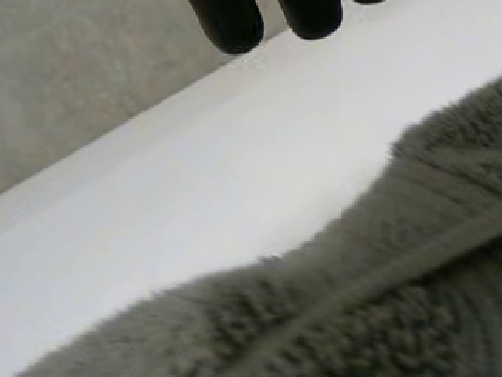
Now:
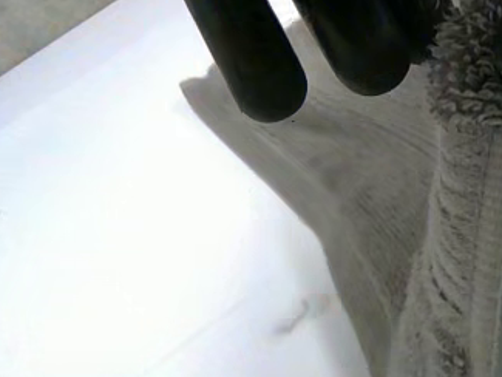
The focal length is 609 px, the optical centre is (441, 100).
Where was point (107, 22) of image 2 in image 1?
[99, 149]
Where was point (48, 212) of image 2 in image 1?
out of view
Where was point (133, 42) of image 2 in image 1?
[114, 169]
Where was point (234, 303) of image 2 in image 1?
out of view
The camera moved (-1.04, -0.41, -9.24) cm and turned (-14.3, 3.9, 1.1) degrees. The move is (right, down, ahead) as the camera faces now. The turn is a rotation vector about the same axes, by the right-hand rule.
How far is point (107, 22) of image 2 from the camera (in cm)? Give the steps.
Match in image 1: (99, 149)
Lens distortion: small
Without the rotation = (99, 149) rotated by (14.3, -3.9, -1.1) degrees = (38, 2)
Shift in x = 38 - 107 = -69 px
Pixels from centre = 38 - 441 = -403 px
Depth = (focal length * move right - pixels from centre * move ahead) / shift = (609 * (-1.04) - (-403) * (-9.24)) / (-69) = (-633.36 - 3723.72) / (-69) = -4357.08 / (-69) = 63.1 cm
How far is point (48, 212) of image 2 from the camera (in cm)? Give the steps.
Match in image 1: out of view, so can't triangulate
Estimated depth: about 39.8 cm
